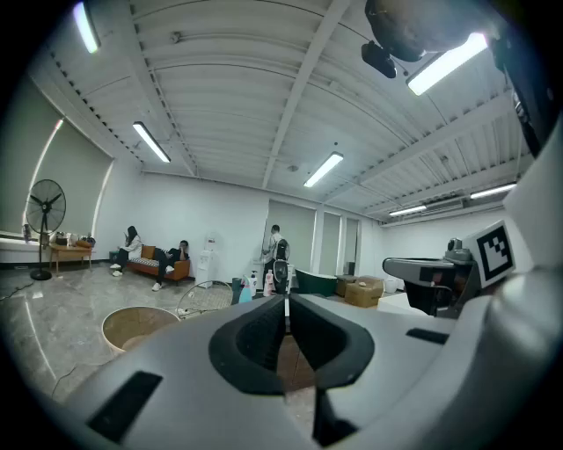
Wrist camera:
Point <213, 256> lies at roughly 2.78 m from the camera.
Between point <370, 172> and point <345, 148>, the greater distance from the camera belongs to point <370, 172>.
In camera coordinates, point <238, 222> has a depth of 3.18 m.
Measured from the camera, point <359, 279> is 2.86 m away.
